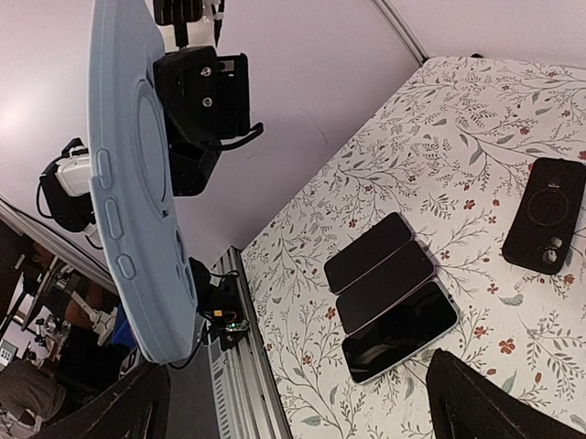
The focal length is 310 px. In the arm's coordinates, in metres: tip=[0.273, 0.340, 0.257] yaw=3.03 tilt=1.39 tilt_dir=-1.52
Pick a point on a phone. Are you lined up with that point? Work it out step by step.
Phone: at (426, 315)
Spot straight below the gripper: (477, 426)
Offset right in the image ≈ -0.018 m
Offset up in the image ≈ 0.141 m
Image right, in the arm's axes = (cos(yaw), sin(yaw)) = (cos(3.03), sin(3.03)) = (-0.994, 0.111)
Image up, in the arm's axes = (-sin(yaw), cos(yaw)) = (-0.111, -0.994)
Move = offset right × image right + offset up × image up = -0.018 × (-0.994, 0.111) + 0.141 × (-0.111, -0.994) = (0.002, -0.142) m
Target = tip + move = (0.273, 0.340) + (0.002, -0.142) = (0.275, 0.198) m
Length of the move = √(0.002² + (-0.142)²) = 0.142 m
Lined up (within 0.02 m)? 0.142 ≥ 0.02, so no
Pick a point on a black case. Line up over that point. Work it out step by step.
Black case: at (540, 235)
Spot straight below the gripper: (477, 426)
Offset right in the image ≈ 0.141 m
Offset up in the image ≈ 0.150 m
Image right, in the arm's axes = (cos(yaw), sin(yaw)) = (cos(3.03), sin(3.03)) = (-0.994, 0.111)
Image up, in the arm's axes = (-sin(yaw), cos(yaw)) = (-0.111, -0.994)
Move = offset right × image right + offset up × image up = 0.141 × (-0.994, 0.111) + 0.150 × (-0.111, -0.994) = (-0.157, -0.133) m
Target = tip + move = (0.273, 0.340) + (-0.157, -0.133) = (0.116, 0.207) m
Length of the move = √((-0.157)² + (-0.133)²) = 0.206 m
Lined up before moving (within 0.02 m)? 0.206 ≥ 0.02, so no
